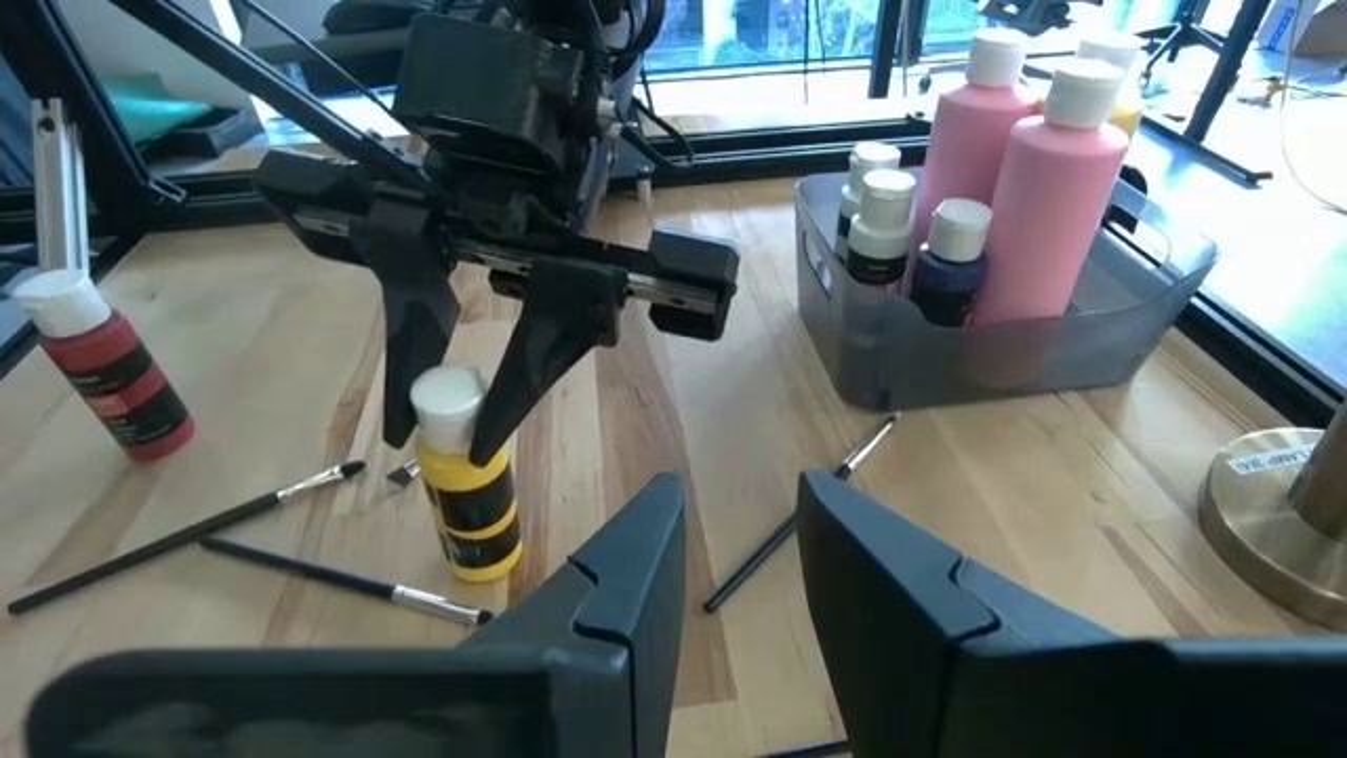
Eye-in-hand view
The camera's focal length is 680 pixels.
Pick the nearer of the white cap and the grey rectangular tray.
(a) the white cap (b) the grey rectangular tray
=> (a)
What distance is the red bottle from the camera at?
(a) 0.520 meters (b) 0.318 meters
=> (b)
Check the length of the red bottle.
(a) 0.101 meters (b) 0.068 meters
=> (a)
